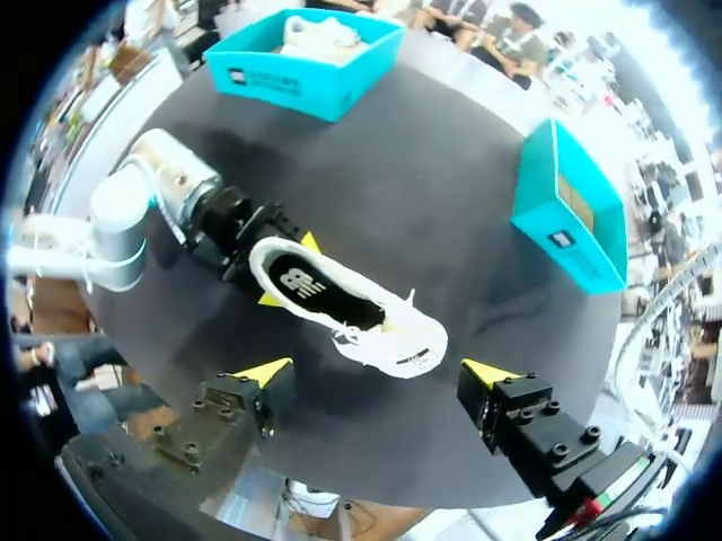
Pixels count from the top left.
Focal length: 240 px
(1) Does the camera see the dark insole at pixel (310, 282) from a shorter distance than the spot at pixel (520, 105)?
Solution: Yes.
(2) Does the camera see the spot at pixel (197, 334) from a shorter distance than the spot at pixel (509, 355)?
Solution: Yes.
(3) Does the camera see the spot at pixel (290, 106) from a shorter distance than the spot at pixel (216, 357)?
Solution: No.
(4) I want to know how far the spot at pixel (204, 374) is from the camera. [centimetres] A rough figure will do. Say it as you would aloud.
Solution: Thirty centimetres.
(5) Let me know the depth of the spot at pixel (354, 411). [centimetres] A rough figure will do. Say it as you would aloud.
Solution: Thirty-four centimetres.
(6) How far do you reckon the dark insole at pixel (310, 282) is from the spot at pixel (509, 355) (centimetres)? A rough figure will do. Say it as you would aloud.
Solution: Thirty-nine centimetres.
